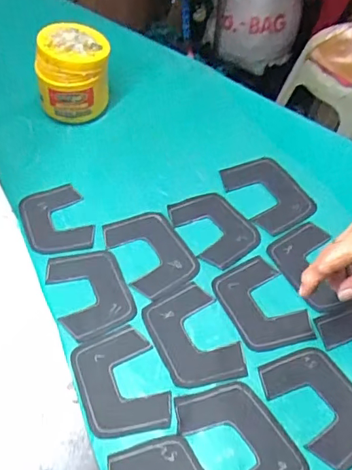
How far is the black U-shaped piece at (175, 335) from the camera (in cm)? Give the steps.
Opposite edges: (188, 285), (235, 378)
Real size ≈ 10.2 cm
Size in pixels = √((235 - 188)² + (378 - 285)²) = 104 px
Focal length ≈ 500 px
Depth = focal length · real size / size in pixels = 500 · 10.2 / 104 = 49.0 cm
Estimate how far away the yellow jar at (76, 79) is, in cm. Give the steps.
Opposite edges: (72, 22), (72, 124)
Real size ≈ 13.6 cm
Size in pixels = 124 - 22 = 102 px
Depth = focal length · real size / size in pixels = 500 · 13.6 / 102 = 66.7 cm
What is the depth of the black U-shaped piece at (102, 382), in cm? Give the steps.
Opposite edges: (124, 327), (155, 429)
Real size ≈ 10.0 cm
Size in pixels = √((155 - 124)² + (429 - 327)²) = 107 px
Depth = focal length · real size / size in pixels = 500 · 10.0 / 107 = 46.7 cm
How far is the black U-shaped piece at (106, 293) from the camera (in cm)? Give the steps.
Opposite edges: (72, 256), (100, 334)
Real size ≈ 8.8 cm
Size in pixels = √((100 - 72)² + (334 - 256)²) = 83 px
Depth = focal length · real size / size in pixels = 500 · 8.8 / 83 = 53.0 cm
